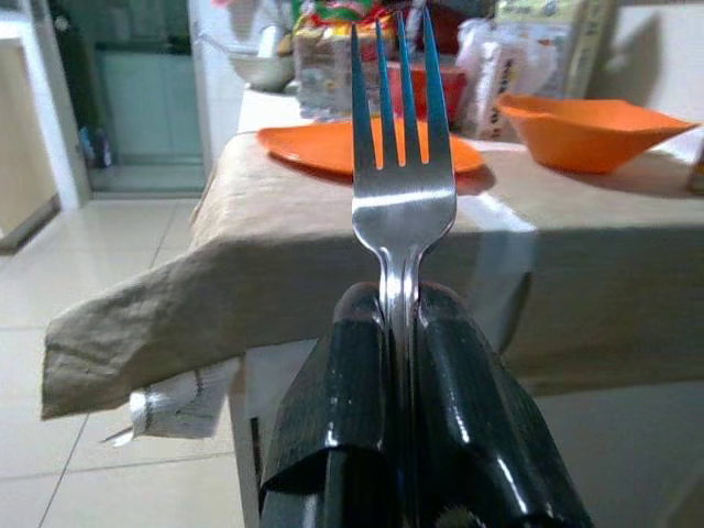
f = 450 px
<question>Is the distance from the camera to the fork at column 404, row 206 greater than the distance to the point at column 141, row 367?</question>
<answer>No.</answer>
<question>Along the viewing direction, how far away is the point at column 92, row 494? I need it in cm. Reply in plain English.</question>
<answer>I'd say 86.6 centimetres.</answer>
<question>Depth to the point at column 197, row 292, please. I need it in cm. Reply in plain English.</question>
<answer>25.0 centimetres.</answer>
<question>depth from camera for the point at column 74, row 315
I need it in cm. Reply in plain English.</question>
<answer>It's 24.7 centimetres away.</answer>
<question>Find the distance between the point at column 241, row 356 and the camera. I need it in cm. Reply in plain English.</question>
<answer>28.3 centimetres.</answer>
